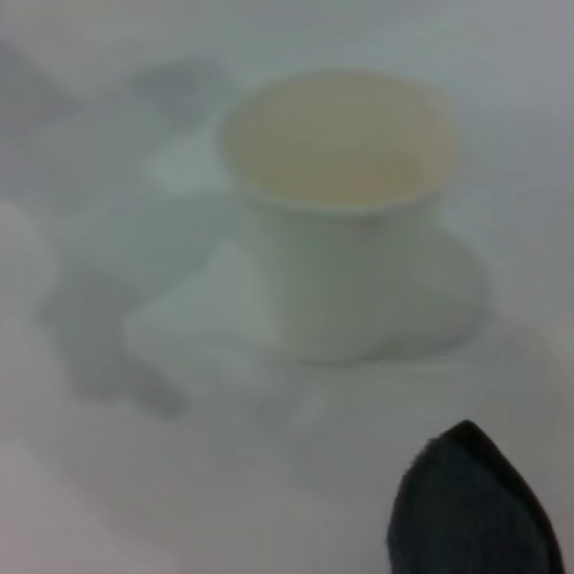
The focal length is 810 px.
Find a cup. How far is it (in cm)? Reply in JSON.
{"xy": [331, 246], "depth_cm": 24.0}
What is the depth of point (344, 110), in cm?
27.3
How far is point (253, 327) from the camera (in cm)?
31.2
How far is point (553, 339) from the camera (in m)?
0.303
